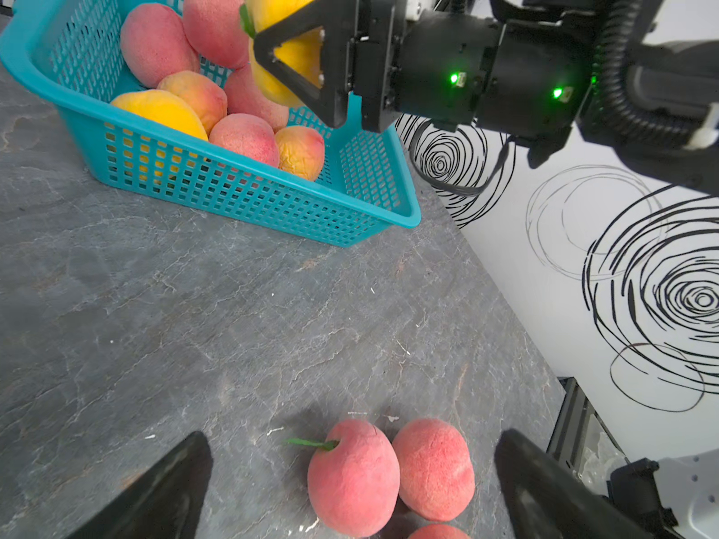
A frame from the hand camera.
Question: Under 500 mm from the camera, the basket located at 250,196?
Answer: yes

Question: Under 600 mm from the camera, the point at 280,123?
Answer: yes

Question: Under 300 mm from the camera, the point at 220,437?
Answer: yes

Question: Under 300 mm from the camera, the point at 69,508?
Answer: yes

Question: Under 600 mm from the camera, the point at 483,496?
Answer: yes

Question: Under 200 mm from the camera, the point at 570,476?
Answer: yes

